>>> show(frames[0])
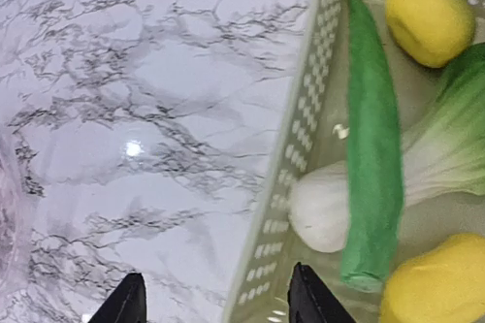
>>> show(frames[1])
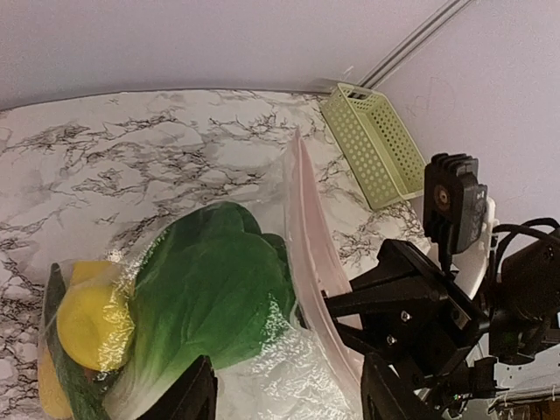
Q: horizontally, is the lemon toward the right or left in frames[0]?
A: Right
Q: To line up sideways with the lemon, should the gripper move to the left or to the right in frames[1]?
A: Left
